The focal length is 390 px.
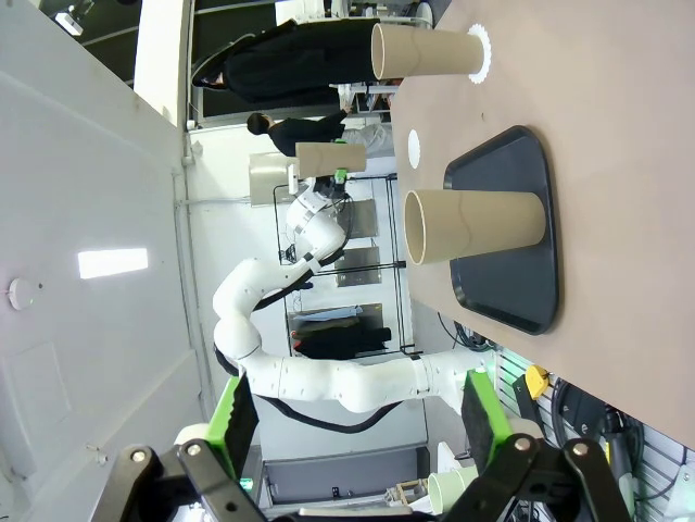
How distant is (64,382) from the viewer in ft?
6.232

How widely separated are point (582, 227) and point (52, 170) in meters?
2.661

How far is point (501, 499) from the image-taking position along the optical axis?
0.251ft

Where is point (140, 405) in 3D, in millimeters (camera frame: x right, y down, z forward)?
(-1732, 1122, 2843)

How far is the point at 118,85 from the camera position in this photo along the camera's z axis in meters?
2.730

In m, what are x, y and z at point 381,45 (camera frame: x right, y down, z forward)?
(0.048, -0.334, 0.523)

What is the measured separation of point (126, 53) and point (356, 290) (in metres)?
4.083

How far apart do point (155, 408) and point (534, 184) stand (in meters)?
3.615

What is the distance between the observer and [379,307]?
4.359 m

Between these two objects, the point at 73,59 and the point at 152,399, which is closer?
the point at 73,59

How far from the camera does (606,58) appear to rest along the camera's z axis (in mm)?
273

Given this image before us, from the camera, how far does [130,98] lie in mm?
2976

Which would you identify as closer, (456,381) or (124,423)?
(456,381)

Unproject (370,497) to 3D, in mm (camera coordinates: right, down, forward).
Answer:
(255, 2687, 4150)

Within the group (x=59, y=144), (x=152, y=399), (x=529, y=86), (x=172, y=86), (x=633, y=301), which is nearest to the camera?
(x=633, y=301)

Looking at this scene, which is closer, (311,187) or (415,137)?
(415,137)

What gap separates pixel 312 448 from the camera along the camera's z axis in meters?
4.388

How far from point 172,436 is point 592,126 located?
13.232 feet

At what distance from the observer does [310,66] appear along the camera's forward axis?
7.471ft

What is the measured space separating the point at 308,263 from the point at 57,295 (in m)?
1.858

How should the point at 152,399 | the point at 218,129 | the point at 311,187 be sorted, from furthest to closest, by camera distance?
the point at 218,129, the point at 152,399, the point at 311,187

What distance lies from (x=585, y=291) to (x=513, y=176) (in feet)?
0.636

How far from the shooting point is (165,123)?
3877mm
